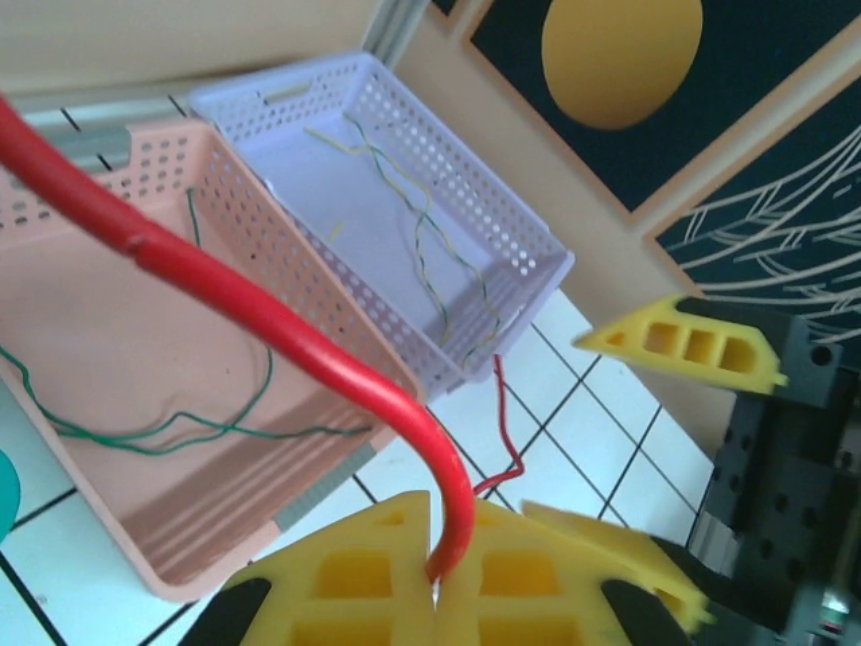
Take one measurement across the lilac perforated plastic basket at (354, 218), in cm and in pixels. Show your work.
Actual size ~ 34.2 cm
Edge pixels: (288, 66), (513, 341)
Size in the image = sqrt((513 - 288)**2 + (341 - 66)**2) = 355 px
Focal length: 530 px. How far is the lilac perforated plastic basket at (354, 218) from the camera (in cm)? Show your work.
Depth = focal length * actual size / size in the image = 530 * 34.2 / 355 = 51.1 cm
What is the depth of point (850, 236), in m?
0.536
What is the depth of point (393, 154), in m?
0.648
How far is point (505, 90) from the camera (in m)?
0.689
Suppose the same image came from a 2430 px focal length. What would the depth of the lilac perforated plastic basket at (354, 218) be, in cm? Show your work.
Depth = focal length * actual size / size in the image = 2430 * 34.2 / 355 = 234.1 cm
